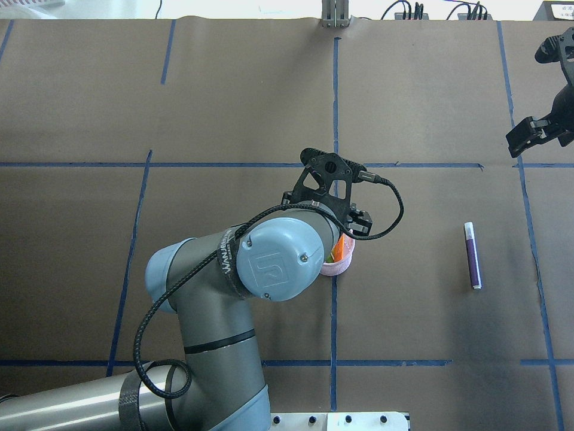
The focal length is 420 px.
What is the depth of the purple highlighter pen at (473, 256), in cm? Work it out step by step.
Endpoints: (469, 223), (477, 290)
Physical span ≈ 13.5 cm
Span in the image = sqrt((477 - 469)^2 + (290 - 223)^2) = 67 px
Depth = focal length * physical span / span in the image = 420 * 13.5 / 67 = 84.6 cm
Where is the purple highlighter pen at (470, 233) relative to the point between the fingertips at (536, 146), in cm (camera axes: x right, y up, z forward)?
-7.3, -15.1, 13.1
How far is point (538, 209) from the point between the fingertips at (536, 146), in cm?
20.2
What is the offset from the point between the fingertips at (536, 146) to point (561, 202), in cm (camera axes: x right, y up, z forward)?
12.5, -8.9, 16.2
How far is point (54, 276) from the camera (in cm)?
80.3
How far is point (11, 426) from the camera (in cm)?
42.2
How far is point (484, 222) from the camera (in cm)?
85.7
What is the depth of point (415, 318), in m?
0.786
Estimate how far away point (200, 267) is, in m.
0.426
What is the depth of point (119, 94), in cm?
95.3
